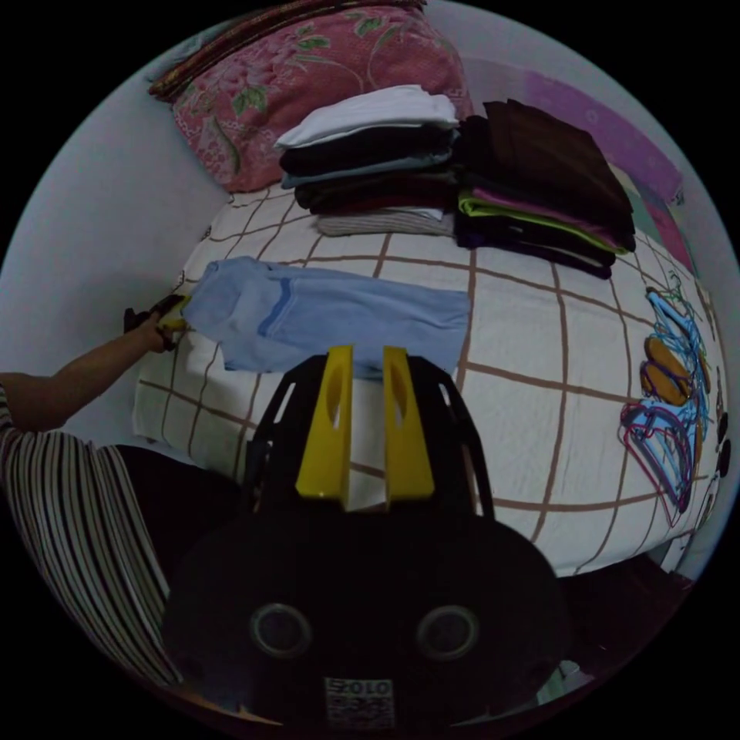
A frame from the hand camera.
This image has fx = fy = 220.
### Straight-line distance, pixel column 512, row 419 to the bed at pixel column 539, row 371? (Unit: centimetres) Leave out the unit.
11.4

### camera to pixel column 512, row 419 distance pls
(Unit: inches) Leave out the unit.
13.9

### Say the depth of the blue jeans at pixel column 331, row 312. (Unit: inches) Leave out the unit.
18.5

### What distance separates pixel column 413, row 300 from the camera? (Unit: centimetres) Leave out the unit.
43.6

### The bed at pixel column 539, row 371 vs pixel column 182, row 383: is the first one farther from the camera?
Nope

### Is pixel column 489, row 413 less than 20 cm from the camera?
Nope

